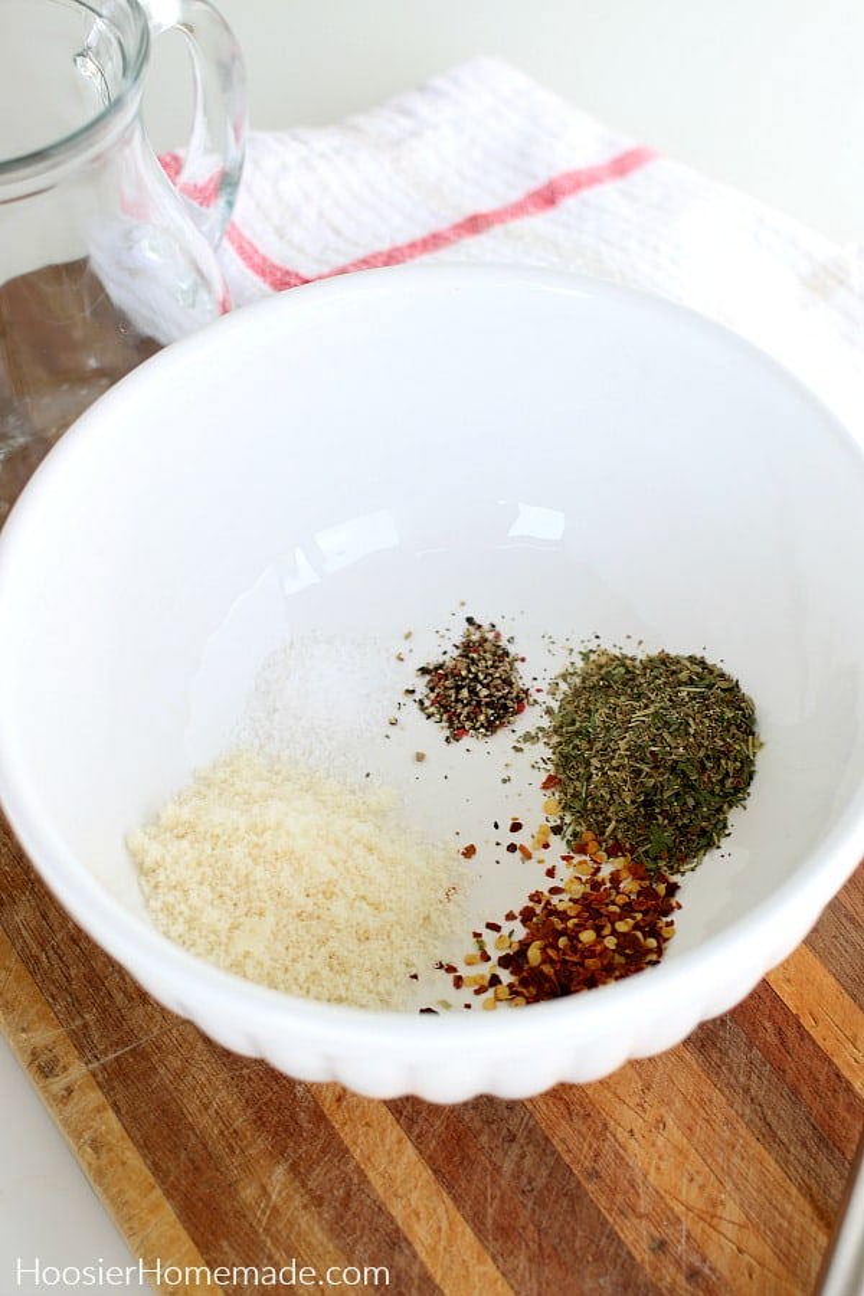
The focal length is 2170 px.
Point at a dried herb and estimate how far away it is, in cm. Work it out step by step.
Pixel: (650, 752)
Edge pixels: (592, 651), (704, 853)
Size in pixels = sqrt((704 - 592)^2 + (853 - 651)^2) = 231 px
Physical size: about 5.2 cm
Distance = focal length * physical size / size in pixels = 2170 * 5.2 / 231 = 48.8 cm
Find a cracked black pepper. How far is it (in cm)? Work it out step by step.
Pixel: (474, 684)
Edge pixels: (448, 742), (497, 628)
Size in pixels = sqrt((497 - 448)^2 + (742 - 628)^2) = 124 px
Physical size: about 2.9 cm
Distance = focal length * physical size / size in pixels = 2170 * 2.9 / 124 = 50.8 cm
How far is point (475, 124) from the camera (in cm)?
64.1
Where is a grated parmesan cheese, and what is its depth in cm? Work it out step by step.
Pixel: (298, 883)
Edge pixels: (143, 828), (451, 932)
Size in pixels = sqrt((451 - 143)^2 + (932 - 828)^2) = 325 px
Physical size: about 7.0 cm
Distance = focal length * physical size / size in pixels = 2170 * 7.0 / 325 = 46.7 cm
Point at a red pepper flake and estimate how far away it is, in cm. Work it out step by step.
Pixel: (581, 933)
Edge pixels: (460, 985), (676, 882)
Size in pixels = sqrt((676 - 460)^2 + (985 - 882)^2) = 239 px
Physical size: about 5.1 cm
Distance = focal length * physical size / size in pixels = 2170 * 5.1 / 239 = 46.3 cm
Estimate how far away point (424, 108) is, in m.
0.65
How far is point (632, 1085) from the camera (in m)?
0.46
